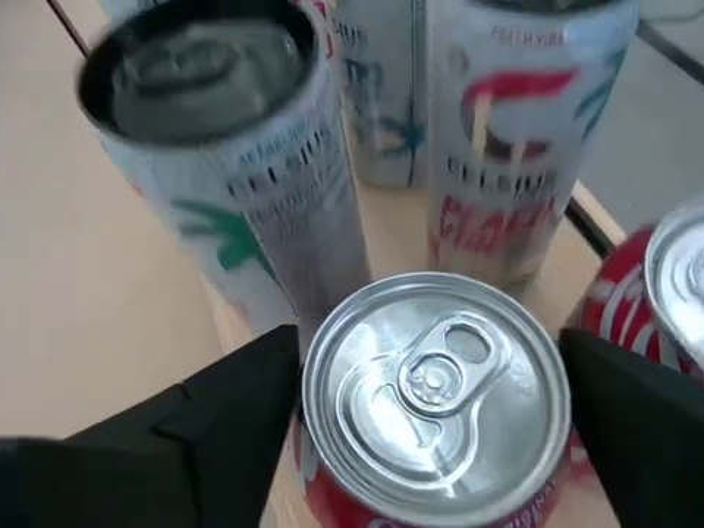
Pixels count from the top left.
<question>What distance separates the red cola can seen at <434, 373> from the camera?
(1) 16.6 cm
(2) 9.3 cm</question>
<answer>2</answer>
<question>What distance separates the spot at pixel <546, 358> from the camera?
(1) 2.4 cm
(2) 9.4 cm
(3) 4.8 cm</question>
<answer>2</answer>
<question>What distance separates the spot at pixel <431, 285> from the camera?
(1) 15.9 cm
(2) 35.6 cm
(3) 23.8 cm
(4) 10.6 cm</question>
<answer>4</answer>
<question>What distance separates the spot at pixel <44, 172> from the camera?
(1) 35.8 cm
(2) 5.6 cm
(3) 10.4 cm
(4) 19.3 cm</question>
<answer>1</answer>
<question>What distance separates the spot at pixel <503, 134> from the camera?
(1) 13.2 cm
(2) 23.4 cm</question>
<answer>1</answer>
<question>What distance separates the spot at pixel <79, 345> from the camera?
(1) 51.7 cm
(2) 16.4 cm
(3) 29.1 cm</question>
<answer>3</answer>
